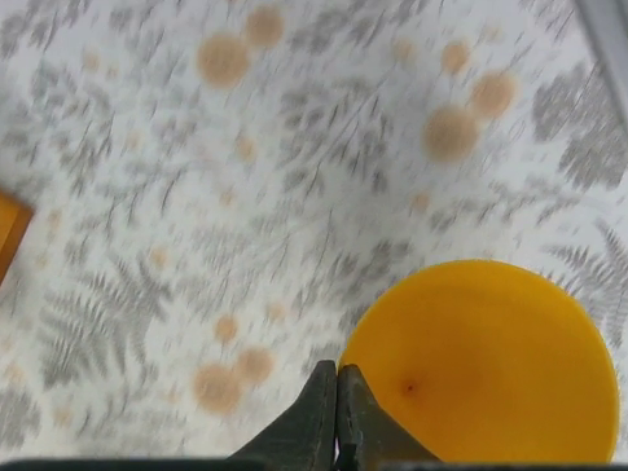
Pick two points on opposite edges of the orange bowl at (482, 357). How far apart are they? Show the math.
Real size ≈ 8.0 cm
Edge pixels: (341, 361), (610, 361)
Size in pixels = 610 - 341 = 269 px
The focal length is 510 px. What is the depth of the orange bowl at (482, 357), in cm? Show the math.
Depth = focal length × real size / size in pixels = 510 × 8.0 / 269 = 15.2 cm
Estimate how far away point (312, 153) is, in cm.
39.2
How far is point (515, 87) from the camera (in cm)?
36.6
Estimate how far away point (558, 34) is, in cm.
35.5
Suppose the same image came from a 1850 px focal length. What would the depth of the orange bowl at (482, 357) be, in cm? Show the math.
Depth = focal length × real size / size in pixels = 1850 × 8.0 / 269 = 55.0 cm
